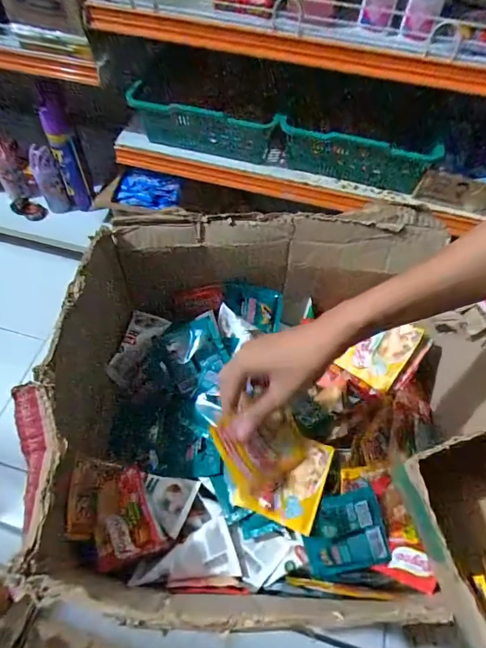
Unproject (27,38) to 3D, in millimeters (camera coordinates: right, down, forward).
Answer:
(-391, -516, 746)

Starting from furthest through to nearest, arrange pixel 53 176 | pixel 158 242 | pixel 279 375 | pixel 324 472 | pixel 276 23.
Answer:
pixel 53 176
pixel 276 23
pixel 158 242
pixel 324 472
pixel 279 375

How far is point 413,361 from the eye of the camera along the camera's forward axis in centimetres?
47.7

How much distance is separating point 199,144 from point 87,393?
1.845 feet

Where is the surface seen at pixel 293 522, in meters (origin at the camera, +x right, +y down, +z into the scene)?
(0.049, 0.191, 0.397)

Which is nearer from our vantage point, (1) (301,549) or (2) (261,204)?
(1) (301,549)

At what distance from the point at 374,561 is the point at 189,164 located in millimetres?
760

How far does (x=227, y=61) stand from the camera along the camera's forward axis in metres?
0.68

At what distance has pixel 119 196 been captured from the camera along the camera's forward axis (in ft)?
3.45

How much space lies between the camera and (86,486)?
16.79 inches

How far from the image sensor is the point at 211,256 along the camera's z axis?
0.49 m

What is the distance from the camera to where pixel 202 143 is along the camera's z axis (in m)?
0.83

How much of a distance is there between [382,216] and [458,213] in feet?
1.43

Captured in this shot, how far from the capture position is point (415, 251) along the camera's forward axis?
0.49m

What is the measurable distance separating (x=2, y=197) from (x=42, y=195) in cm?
10.8

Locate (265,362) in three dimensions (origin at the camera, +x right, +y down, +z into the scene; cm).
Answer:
(1.9, 3.2, 34.9)

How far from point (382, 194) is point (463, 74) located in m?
0.24

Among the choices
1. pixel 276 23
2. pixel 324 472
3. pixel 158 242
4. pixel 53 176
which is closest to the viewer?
pixel 324 472

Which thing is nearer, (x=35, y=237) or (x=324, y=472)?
(x=324, y=472)

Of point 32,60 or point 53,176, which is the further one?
point 53,176

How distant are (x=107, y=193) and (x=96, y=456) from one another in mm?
787

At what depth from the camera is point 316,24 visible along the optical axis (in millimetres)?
624

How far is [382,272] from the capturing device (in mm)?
501
